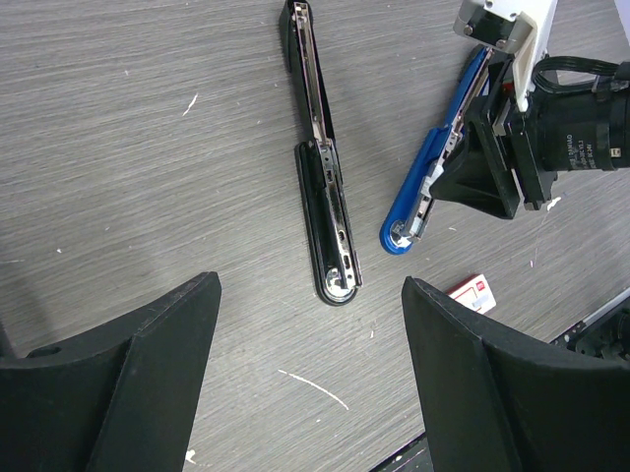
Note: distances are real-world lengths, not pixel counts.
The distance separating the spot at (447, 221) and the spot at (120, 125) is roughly 13.2 in.
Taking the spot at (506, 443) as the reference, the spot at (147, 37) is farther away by 10.2 in.
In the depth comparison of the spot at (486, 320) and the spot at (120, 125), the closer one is the spot at (486, 320).
